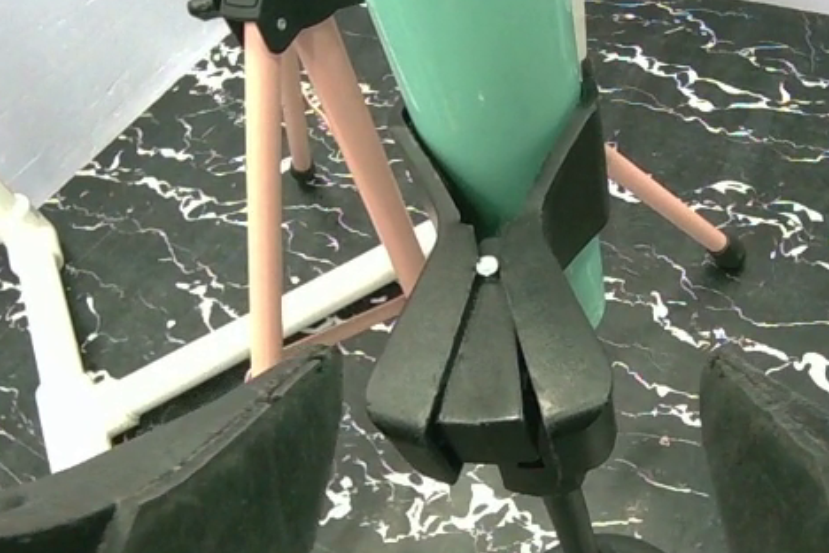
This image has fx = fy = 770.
Query: What is the separation between the fingertips and the pink tripod leg @ (728, 254)?
Result: 0.363 m
Query: Is the black stand @ (489, 392) at a distance of less than 0.07 m from the tips of the gripper fingers? (Y/N)
Result: Y
